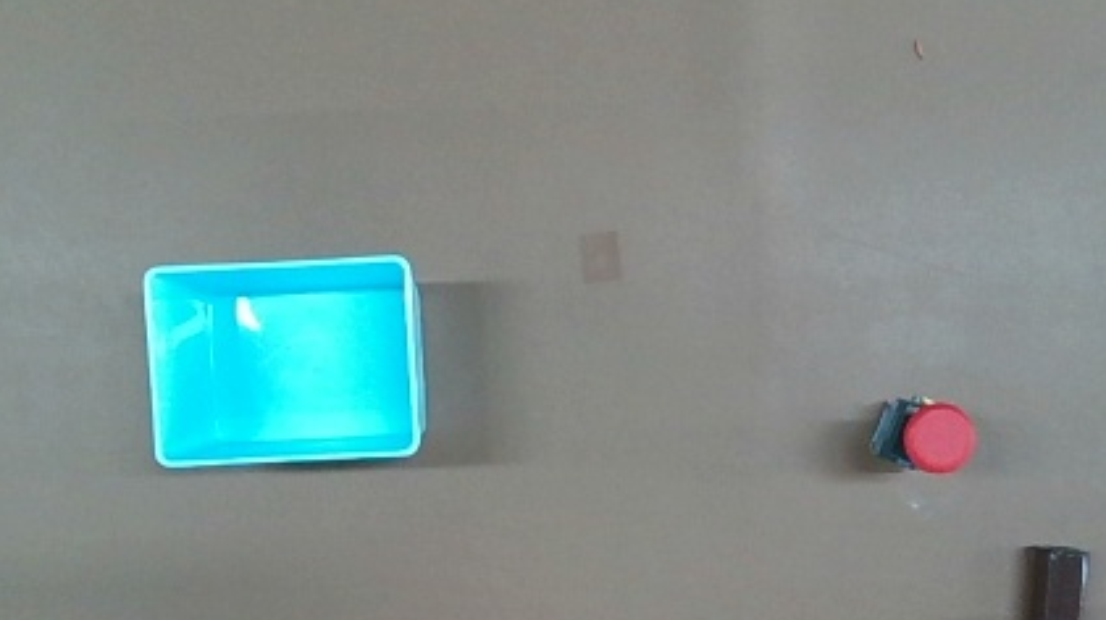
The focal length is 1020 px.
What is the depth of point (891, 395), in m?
0.624
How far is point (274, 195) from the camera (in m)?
0.611
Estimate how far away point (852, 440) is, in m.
0.625
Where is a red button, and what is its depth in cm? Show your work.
Position in the image: (939, 437)
Opposite edges: (905, 437), (975, 437)
Span in the image = 975 − 905 = 70 px
Physical span ≈ 3.9 cm
Distance = focal length × physical span ÷ span in the image = 1020 × 3.9 ÷ 70 = 56.8 cm
